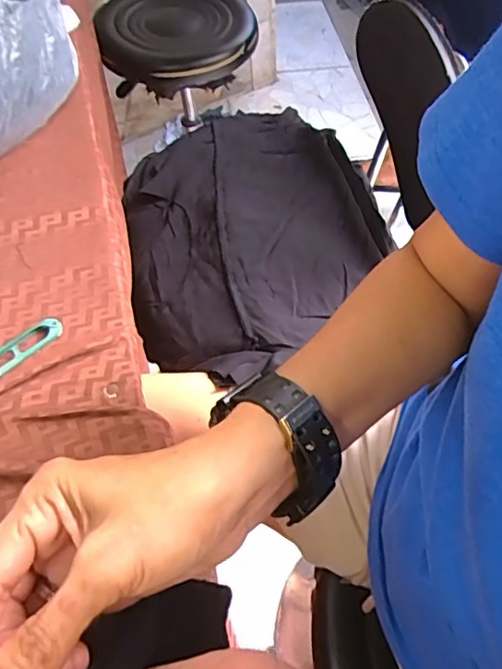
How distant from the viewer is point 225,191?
0.69 metres

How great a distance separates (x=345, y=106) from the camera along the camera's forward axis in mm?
1574

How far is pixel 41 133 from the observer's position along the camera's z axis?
611mm

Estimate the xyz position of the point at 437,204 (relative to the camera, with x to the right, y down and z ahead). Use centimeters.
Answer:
(11.0, -7.7, 30.4)

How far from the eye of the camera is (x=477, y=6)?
0.74 meters

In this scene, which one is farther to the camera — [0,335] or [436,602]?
[0,335]

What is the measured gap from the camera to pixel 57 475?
0.790 ft

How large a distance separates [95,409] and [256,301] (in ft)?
0.77

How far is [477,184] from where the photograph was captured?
27.2 cm

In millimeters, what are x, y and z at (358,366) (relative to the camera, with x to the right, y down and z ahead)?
(60, 17, 296)

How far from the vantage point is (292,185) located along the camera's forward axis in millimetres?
700

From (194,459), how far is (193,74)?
88.4 centimetres

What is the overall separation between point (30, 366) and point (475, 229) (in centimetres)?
36.2

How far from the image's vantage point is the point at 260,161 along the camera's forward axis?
72.5 cm

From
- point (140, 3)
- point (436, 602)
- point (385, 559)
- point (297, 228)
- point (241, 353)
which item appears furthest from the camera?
point (140, 3)

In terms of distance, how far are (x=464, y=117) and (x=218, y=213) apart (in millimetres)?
429

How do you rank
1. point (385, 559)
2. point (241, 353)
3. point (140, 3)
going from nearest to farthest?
point (385, 559) → point (241, 353) → point (140, 3)

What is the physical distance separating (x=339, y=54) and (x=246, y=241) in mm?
1397

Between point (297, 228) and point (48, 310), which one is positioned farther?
point (297, 228)

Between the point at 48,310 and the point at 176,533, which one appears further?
the point at 48,310

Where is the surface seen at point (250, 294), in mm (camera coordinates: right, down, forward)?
(1, -47, 618)

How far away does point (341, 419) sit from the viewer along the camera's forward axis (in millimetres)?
293

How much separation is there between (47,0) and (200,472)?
2.073 feet
